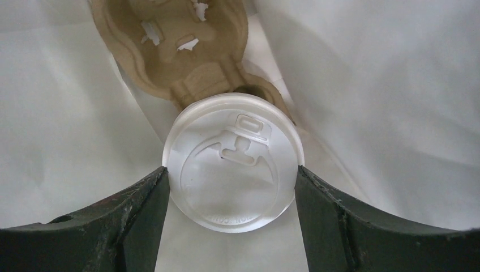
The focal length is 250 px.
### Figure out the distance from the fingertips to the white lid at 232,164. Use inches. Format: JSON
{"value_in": 0.4}

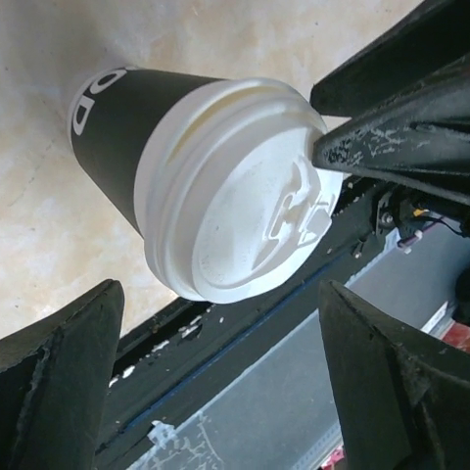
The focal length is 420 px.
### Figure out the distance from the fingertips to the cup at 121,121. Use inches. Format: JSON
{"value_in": 3.1}

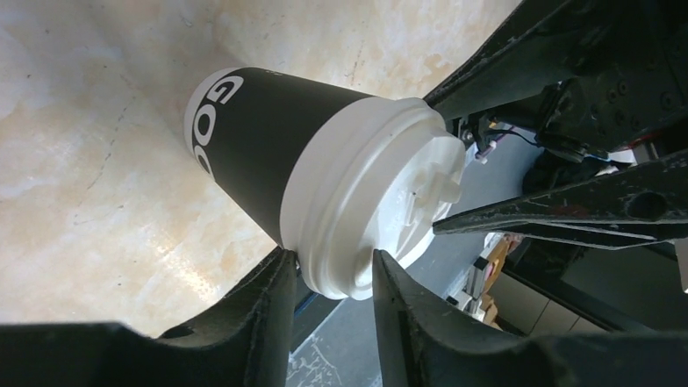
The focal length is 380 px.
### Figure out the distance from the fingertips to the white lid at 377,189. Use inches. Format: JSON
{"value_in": 1.5}

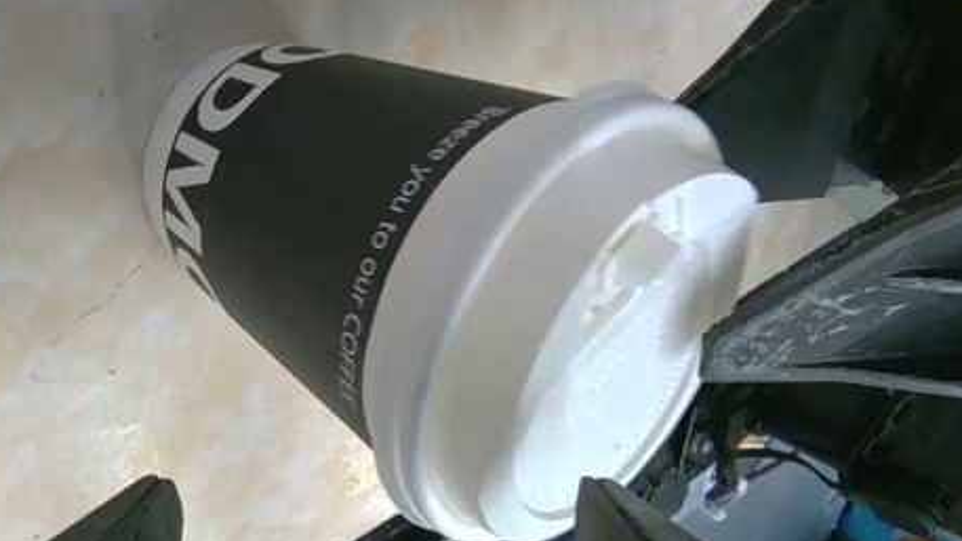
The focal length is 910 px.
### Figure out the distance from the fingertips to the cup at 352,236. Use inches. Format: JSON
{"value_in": 1.8}

